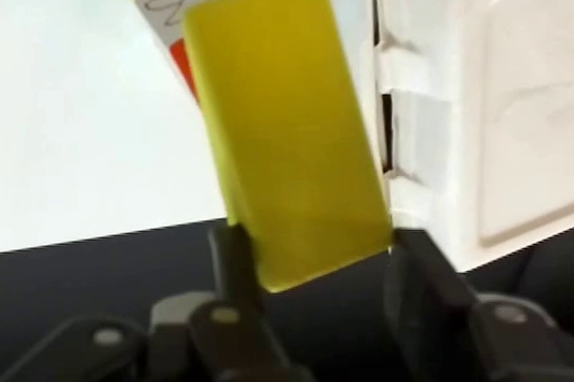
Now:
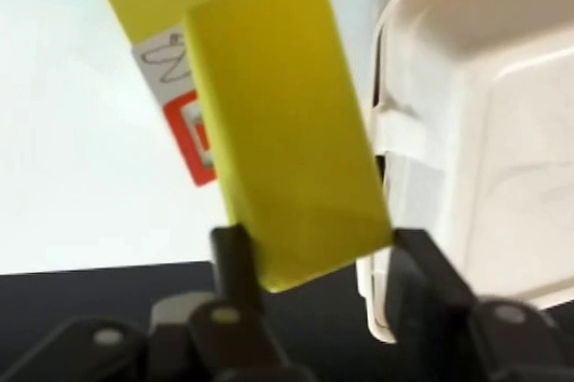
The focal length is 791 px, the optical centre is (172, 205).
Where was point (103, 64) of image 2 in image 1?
[108, 30]
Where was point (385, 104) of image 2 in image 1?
[386, 42]
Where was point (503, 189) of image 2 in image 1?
[509, 114]
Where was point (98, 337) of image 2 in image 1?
on the gripper
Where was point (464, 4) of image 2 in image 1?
out of view
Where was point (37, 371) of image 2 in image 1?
on the gripper
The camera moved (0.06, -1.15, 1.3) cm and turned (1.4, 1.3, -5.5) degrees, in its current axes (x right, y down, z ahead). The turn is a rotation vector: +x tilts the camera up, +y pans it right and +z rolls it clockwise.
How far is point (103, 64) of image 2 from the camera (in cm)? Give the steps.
Match in image 1: (108, 30)
Lens distortion: small
With the camera's turn undone = (108, 30) rotated by (-1.4, -1.3, 5.5) degrees = (106, 44)
Parallax in y = 44 - 64 = -20 px
Pixels from centre = 44 - 205 = -161 px
Depth = (focal length * move down - pixels from centre * move ahead) / parallax = (791 * (-1.15) - (-161) * 1.3) / (-20) = (-909.65 - (-209.3)) / (-20) = -700.35 / (-20) = 35.0 cm
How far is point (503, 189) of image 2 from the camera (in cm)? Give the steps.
Match in image 1: (509, 114)
Lens distortion: small
With the camera's turn undone = (509, 114) rotated by (-1.4, -1.3, 5.5) degrees = (494, 166)
Parallax in y = 166 - 189 = -23 px
Pixels from centre = 166 - 205 = -39 px
Depth = (focal length * move down - pixels from centre * move ahead) / parallax = (791 * (-1.15) - (-39) * 1.3) / (-23) = (-909.65 - (-50.7)) / (-23) = -858.95 / (-23) = 37.3 cm
